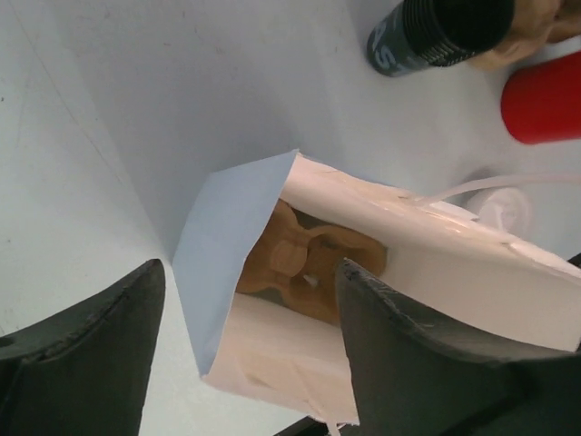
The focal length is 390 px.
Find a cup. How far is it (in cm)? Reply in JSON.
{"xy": [434, 32], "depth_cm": 34.4}
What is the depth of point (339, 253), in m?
0.426
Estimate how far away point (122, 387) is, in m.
0.099
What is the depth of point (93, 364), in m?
0.082
